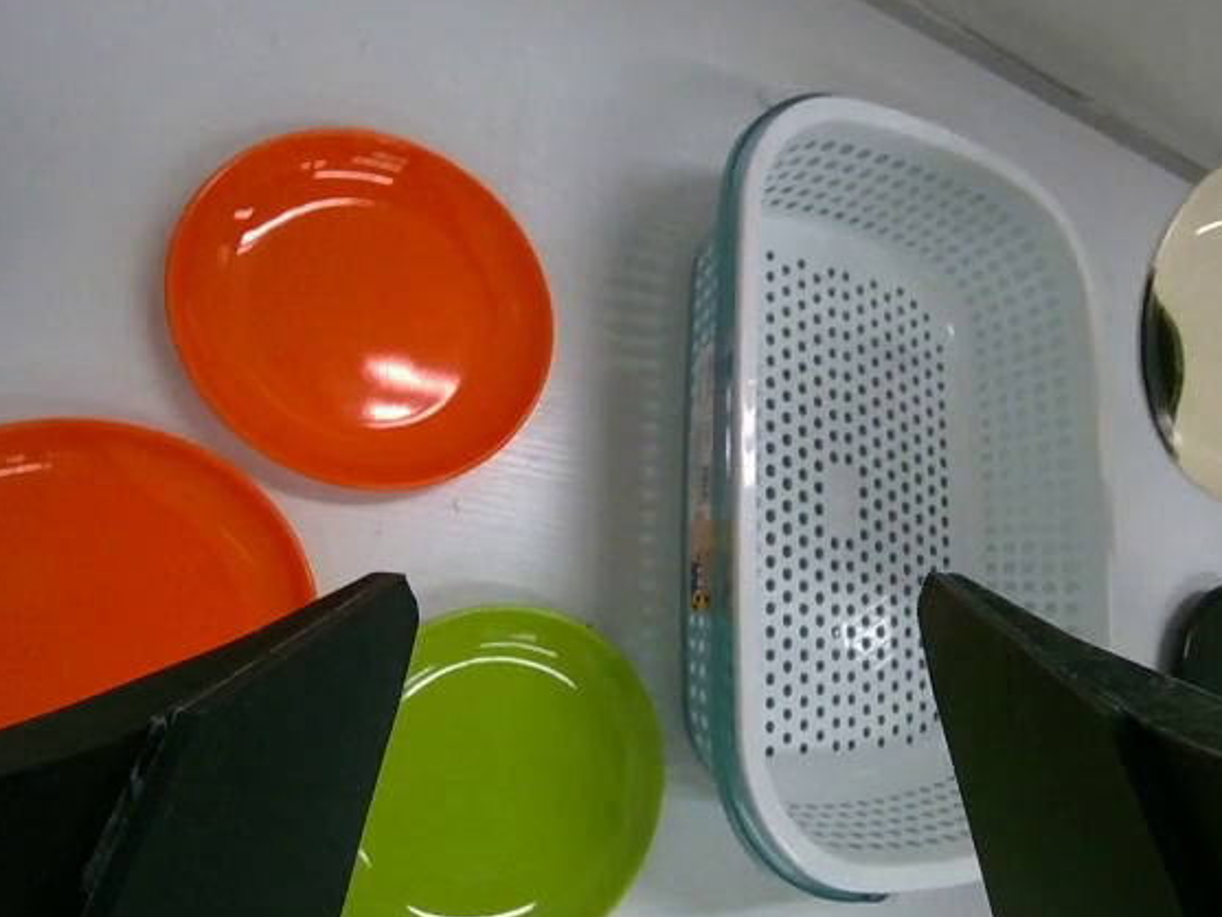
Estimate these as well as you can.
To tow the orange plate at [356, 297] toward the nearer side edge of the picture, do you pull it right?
No.
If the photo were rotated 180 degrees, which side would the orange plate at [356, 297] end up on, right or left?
Right.
